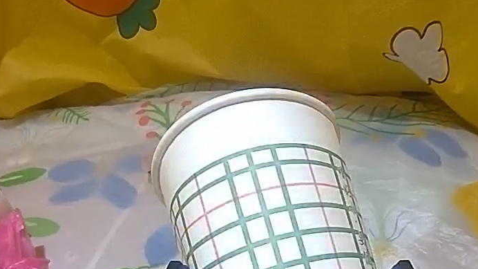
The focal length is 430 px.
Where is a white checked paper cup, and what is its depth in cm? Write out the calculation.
Position in the image: (251, 177)
Edge pixels: (187, 265), (358, 211)
Apparent span = √((358 − 187)² + (265 − 211)²) = 179 px
True span ≈ 4.9 cm
Distance = focal length × true span / apparent span = 430 × 4.9 / 179 = 11.8 cm
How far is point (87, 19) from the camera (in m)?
0.42
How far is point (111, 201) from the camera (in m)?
0.32
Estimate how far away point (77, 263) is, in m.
0.27
